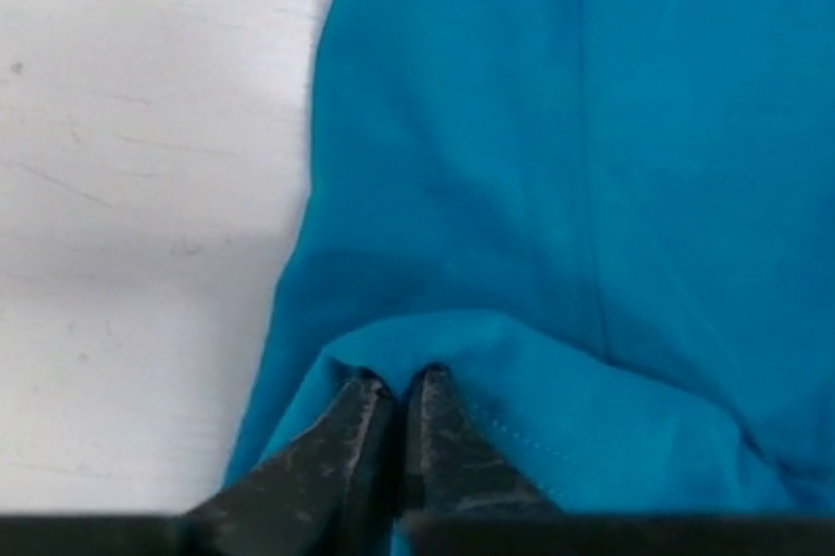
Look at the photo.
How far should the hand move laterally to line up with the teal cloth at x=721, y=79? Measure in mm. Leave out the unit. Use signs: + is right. +77
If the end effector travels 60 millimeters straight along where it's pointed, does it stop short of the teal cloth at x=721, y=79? yes
